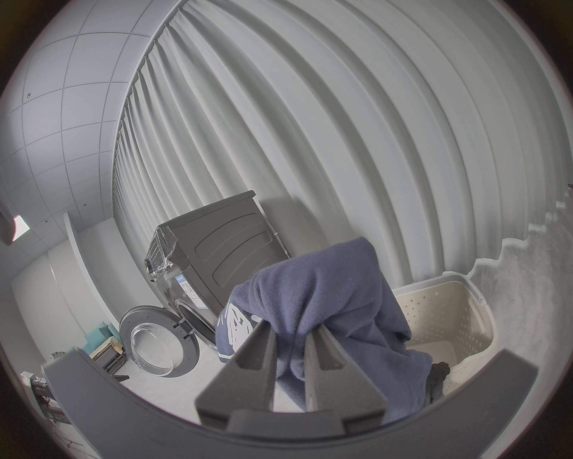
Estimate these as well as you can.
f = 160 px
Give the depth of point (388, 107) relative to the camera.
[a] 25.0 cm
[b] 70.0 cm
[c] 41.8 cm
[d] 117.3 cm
[c] 41.8 cm
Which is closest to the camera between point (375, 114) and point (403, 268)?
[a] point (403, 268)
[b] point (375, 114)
[b] point (375, 114)
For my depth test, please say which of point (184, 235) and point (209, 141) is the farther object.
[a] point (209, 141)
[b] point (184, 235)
[a] point (209, 141)
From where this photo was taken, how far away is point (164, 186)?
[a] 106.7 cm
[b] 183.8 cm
[a] 106.7 cm
